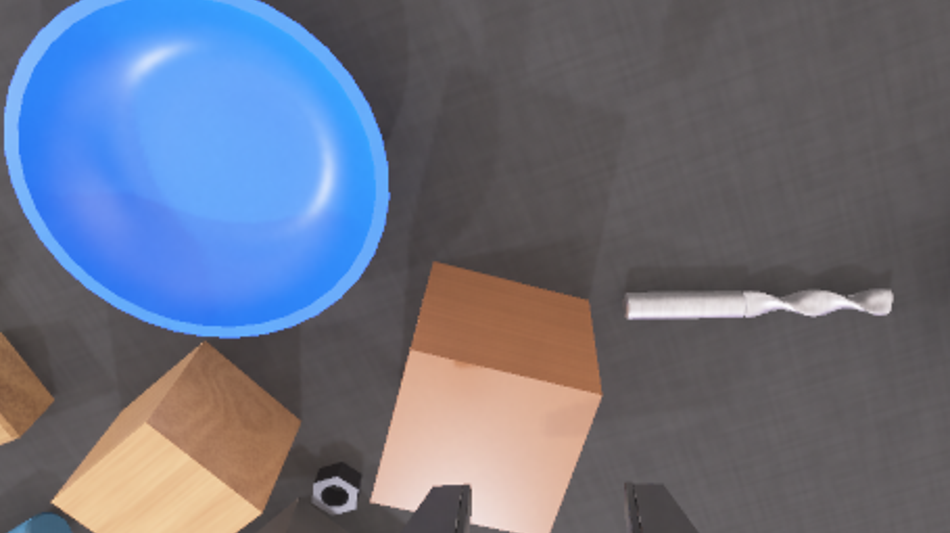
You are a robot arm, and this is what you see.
Do we move right or left to line up with the spot at pixel column 907, row 72?
right
Which side would I find the bowl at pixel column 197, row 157 on relative to my fingers, left or right?
left
How far does the hand need to go straight ahead to be even with the spot at pixel column 907, row 72, in millimeters?
59
fingertips—the drill bit distance, in millimeters?
80
